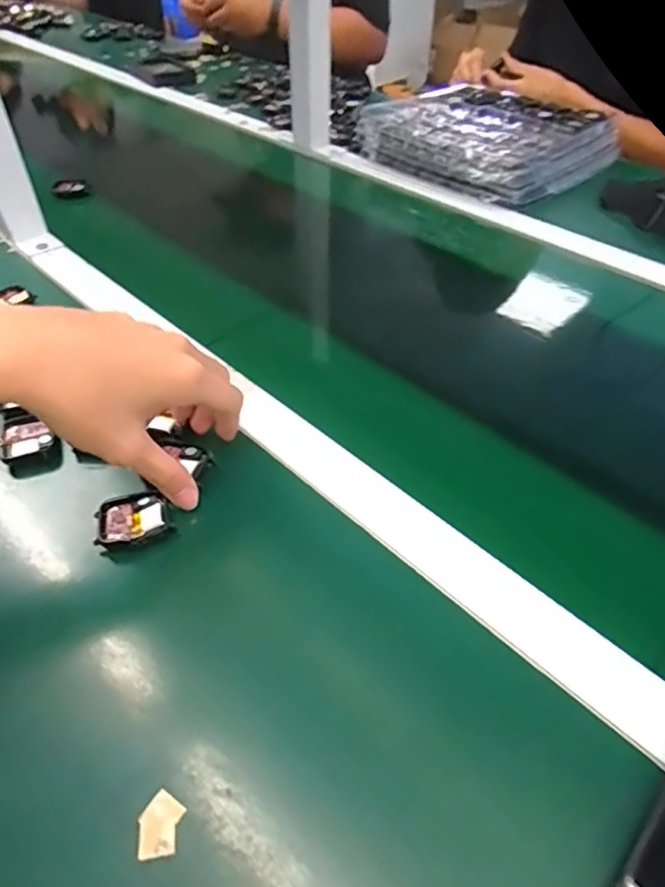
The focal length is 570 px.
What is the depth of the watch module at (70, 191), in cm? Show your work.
Edge pixels: (51, 189), (90, 189)
Actual size ≈ 5.2 cm
Size in the image = 90 - 51 = 39 px
Depth = focal length * actual size / size in the image = 570 * 5.2 / 39 = 76.0 cm
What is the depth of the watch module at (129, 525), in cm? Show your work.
Edge pixels: (93, 542), (173, 522)
Actual size ≈ 5.2 cm
Size in the image = sqrt((173 - 93)^2 + (542 - 522)^2) = 82 px
Depth = focal length * actual size / size in the image = 570 * 5.2 / 82 = 36.1 cm
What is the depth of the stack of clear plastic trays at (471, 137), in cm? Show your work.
Edge pixels: (363, 106), (611, 165)
Actual size ≈ 36.9 cm
Size in the image = sqrt((611 - 363)^2 + (165 - 106)^2) = 255 px
Depth = focal length * actual size / size in the image = 570 * 36.9 / 255 = 82.5 cm
